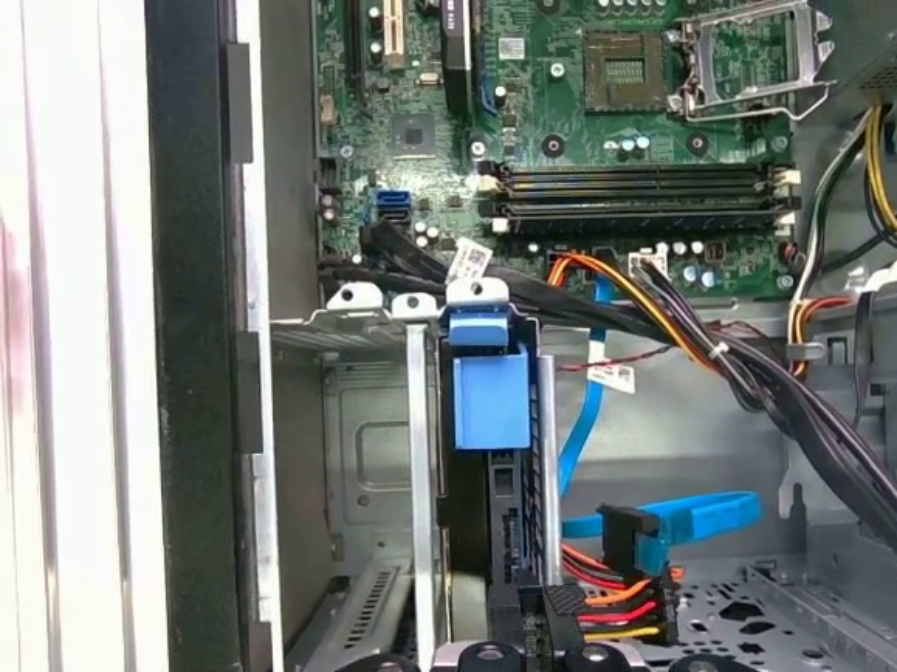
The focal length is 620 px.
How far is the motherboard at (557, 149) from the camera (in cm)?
31.9
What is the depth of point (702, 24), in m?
0.314
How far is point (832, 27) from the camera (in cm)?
29.0
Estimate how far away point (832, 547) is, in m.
0.300
